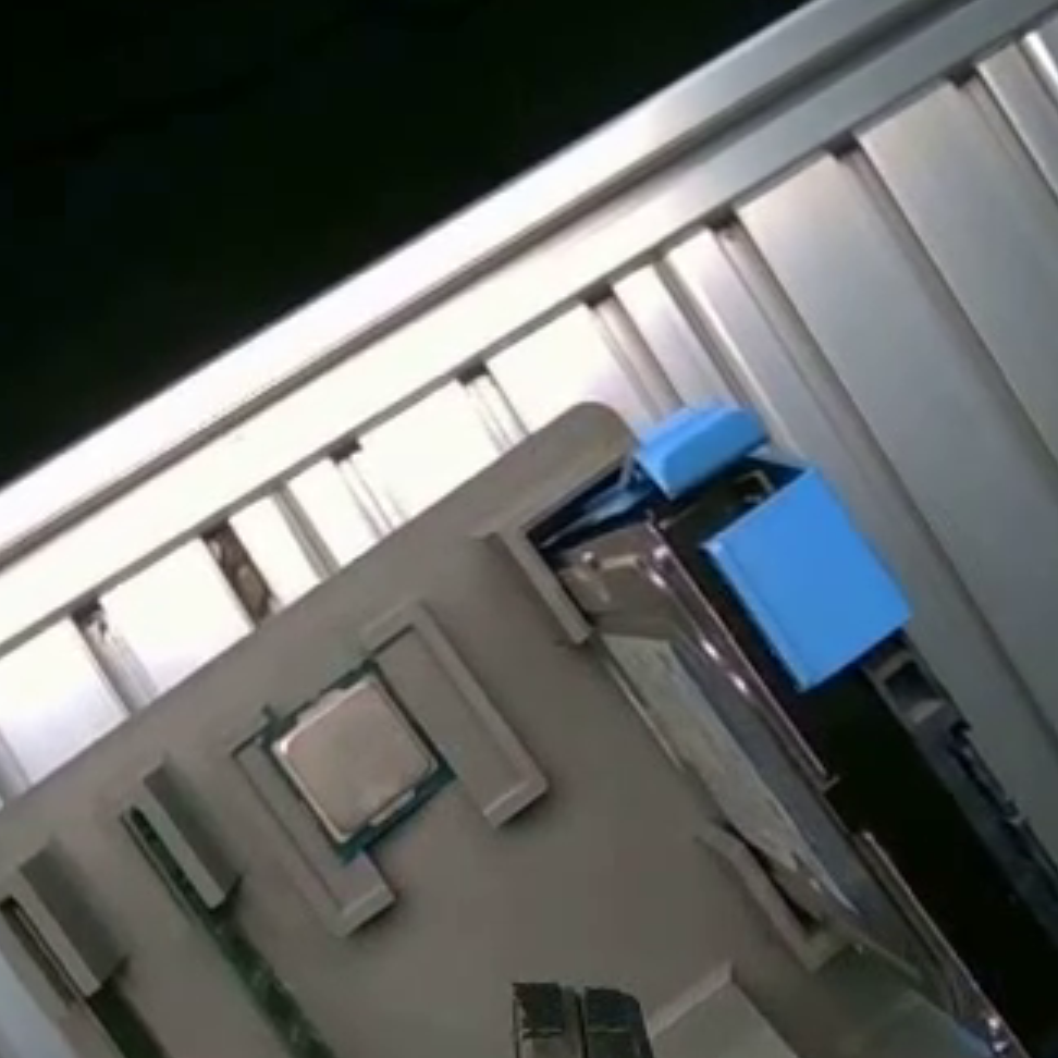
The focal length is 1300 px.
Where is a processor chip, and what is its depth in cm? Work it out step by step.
Location: (357, 759)
Edge pixels: (313, 702), (397, 816)
Size in pixels = √((397 − 313)² + (816 − 702)²) = 142 px
True size ≈ 3.5 cm
Depth = focal length × true size / size in pixels = 1300 × 3.5 / 142 = 32.0 cm
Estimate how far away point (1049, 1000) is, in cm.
18.9
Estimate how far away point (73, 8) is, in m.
1.15
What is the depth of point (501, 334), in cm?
34.5
